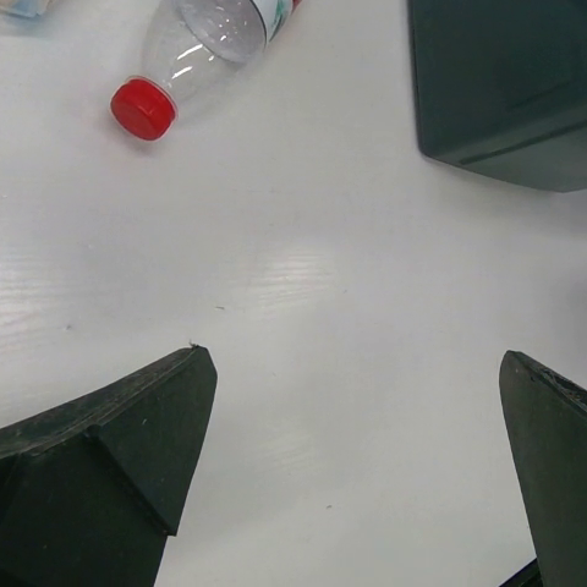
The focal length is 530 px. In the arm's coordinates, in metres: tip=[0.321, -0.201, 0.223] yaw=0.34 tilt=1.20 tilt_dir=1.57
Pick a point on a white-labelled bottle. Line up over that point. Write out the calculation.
White-labelled bottle: pixel (207, 37)
Spot straight below the gripper: (125, 376)
Gap right in the picture ~ 0.014 m
Gap up in the picture ~ 0.201 m
Picture right, in the arm's axes = (cos(yaw), sin(yaw)) = (cos(0.34), sin(0.34)) = (0.943, 0.333)
Picture up, in the arm's axes = (-sin(yaw), cos(yaw)) = (-0.333, 0.943)
Move = gap right * picture right + gap up * picture up = 0.014 * (0.943, 0.333) + 0.201 * (-0.333, 0.943) = (-0.054, 0.194) m
Goal = tip + move = (0.321, -0.201) + (-0.054, 0.194) = (0.267, -0.007) m
Length of the move = sqrt((-0.054)**2 + 0.194**2) = 0.201 m
Lined up to begin with (within 0.02 m)? 0.201 >= 0.02, so no
